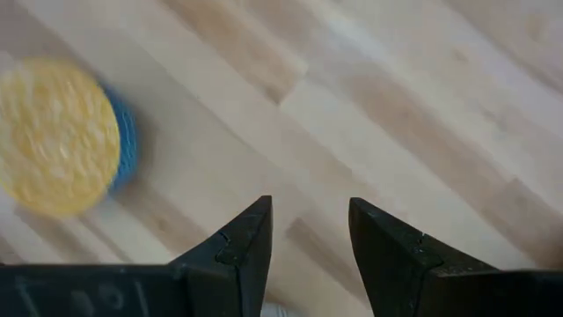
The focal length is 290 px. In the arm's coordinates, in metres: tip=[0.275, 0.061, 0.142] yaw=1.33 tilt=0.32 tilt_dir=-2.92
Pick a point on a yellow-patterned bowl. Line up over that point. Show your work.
Yellow-patterned bowl: pixel (59, 130)
Going straight down, the gripper lands at: (321, 168)
Gap right in the image ≈ -0.211 m
Gap up in the image ≈ 0.033 m
Image right, in the arm's axes = (cos(yaw), sin(yaw)) = (cos(1.33), sin(1.33)) = (0.238, 0.971)
Image up, in the arm's axes = (-sin(yaw), cos(yaw)) = (-0.971, 0.238)
Move = gap right × image right + gap up × image up = -0.211 × (0.238, 0.971) + 0.033 × (-0.971, 0.238) = (-0.082, -0.197) m
Goal = tip + move = (0.275, 0.061) + (-0.082, -0.197) = (0.193, -0.136) m
Distance to move = √((-0.082)² + (-0.197)²) = 0.213 m
Already lined up (within 0.02 m)? 0.213 ≥ 0.02, so no
